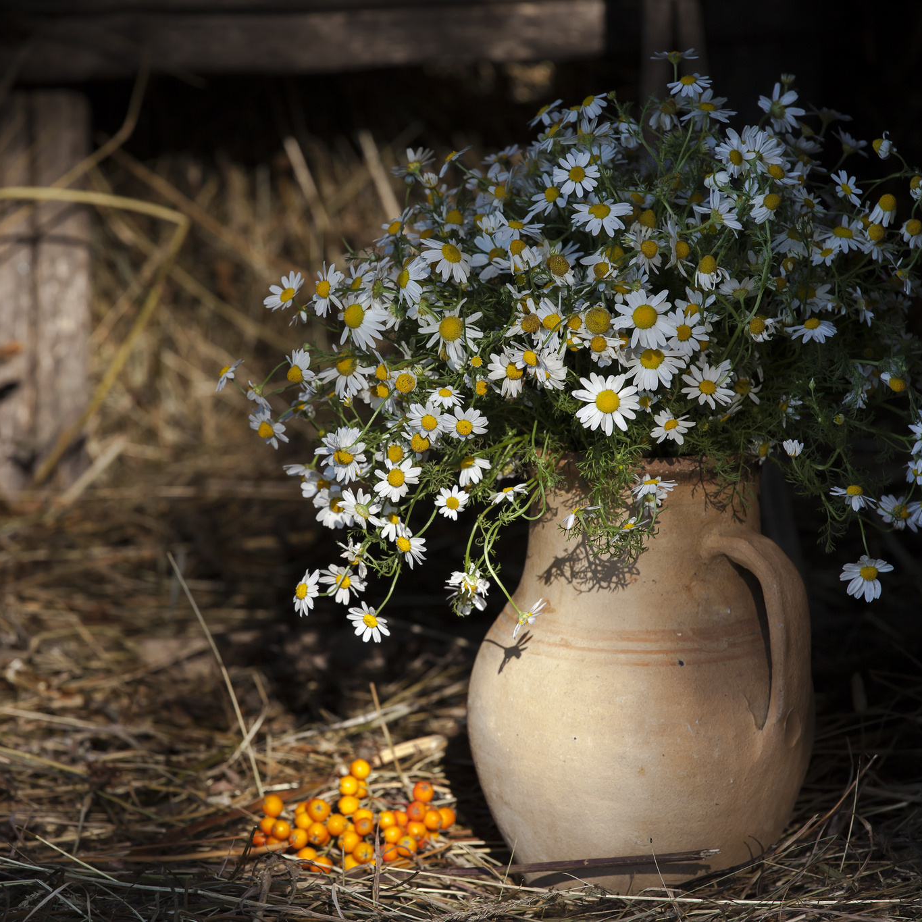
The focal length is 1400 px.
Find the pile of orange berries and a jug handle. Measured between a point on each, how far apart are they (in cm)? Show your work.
Pile of orange berries: at (352, 824), depth ≈ 85.3 cm
Jug handle: at (779, 617), depth ≈ 71.8 cm
Difference across the image ≈ 26.3 cm
Depth difference = 85.3 − 71.8 = 13.5 cm
Total distance = √(difference across the image² + depth difference²) = √(26.3² + 13.5²) = 29.6 cm
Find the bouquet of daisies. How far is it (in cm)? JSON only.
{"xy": [629, 340], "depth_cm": 68.7}
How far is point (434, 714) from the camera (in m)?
1.03
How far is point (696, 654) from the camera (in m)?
0.74
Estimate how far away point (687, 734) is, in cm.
72.6
